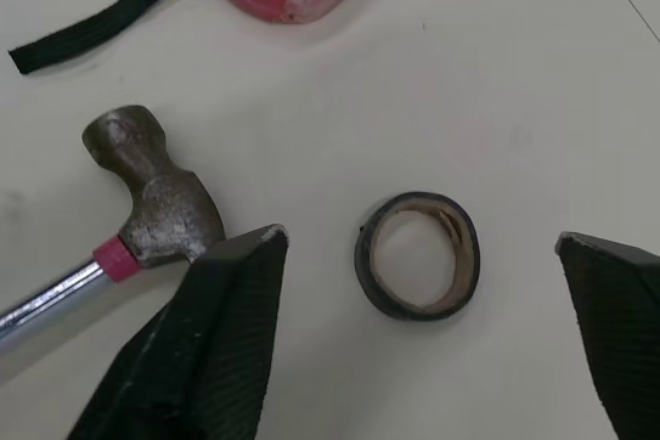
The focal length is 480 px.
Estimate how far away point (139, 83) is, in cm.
14.8
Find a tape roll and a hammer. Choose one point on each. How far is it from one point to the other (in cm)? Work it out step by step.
Tape roll: at (461, 255), depth ≈ 16.2 cm
Hammer: at (146, 214), depth ≈ 13.0 cm
Gap across the image ≈ 9.3 cm
Depth gap = 16.2 − 13.0 = 3.2 cm
Total distance = √(gap across the image² + depth gap²) = √(9.3² + 3.2²) = 9.8 cm
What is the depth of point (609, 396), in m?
0.082
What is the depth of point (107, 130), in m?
0.131
